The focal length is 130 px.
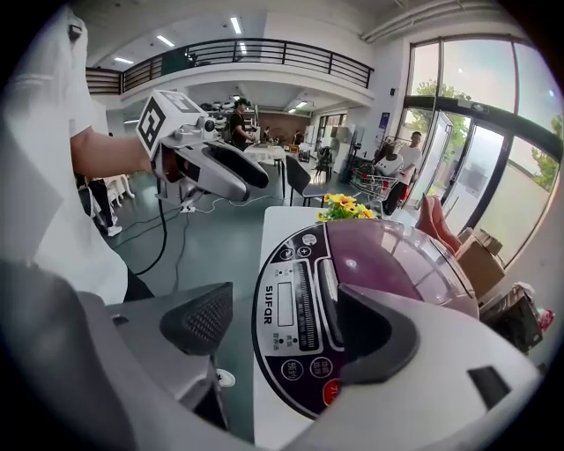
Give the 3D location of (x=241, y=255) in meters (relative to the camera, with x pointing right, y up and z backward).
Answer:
(-0.448, -0.349, -1.372)

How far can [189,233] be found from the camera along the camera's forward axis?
1.494m

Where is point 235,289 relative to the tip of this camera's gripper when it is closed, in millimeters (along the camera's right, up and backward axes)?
(-422, -546, -976)

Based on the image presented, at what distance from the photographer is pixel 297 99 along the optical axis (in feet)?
12.630

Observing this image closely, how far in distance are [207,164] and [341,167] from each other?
14.972 feet

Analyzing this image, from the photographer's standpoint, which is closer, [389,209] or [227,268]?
[227,268]

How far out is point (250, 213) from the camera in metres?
1.930

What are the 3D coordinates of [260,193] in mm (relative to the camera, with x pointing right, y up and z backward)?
(-436, 546, -2446)

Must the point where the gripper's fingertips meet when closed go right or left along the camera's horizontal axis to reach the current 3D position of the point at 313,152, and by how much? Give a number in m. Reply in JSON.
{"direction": "right", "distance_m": 1.372}

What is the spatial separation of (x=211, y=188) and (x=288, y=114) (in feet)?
21.707

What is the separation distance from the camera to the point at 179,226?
1.563m

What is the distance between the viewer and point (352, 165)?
3.457 metres

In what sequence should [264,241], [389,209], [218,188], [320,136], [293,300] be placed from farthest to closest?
1. [320,136]
2. [389,209]
3. [264,241]
4. [218,188]
5. [293,300]

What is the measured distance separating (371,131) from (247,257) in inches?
174.00

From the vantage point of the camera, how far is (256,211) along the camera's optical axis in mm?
1976

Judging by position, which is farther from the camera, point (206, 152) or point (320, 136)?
point (320, 136)

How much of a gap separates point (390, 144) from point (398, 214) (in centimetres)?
164.9

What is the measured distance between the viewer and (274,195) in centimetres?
240.8

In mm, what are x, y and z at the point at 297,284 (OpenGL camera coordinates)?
(10, -44, -89)

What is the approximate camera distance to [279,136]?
17.740ft

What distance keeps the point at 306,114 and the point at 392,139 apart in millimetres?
4066

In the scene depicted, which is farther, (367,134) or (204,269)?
(367,134)

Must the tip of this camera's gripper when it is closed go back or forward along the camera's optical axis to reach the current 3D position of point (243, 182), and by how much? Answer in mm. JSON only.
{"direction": "forward", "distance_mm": 43}

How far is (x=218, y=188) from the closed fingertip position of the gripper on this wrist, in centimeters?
12.3

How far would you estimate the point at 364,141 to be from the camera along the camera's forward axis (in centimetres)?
329.9

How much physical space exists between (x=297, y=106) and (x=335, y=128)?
1924 millimetres

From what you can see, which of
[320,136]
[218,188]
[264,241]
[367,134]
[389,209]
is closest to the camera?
[218,188]
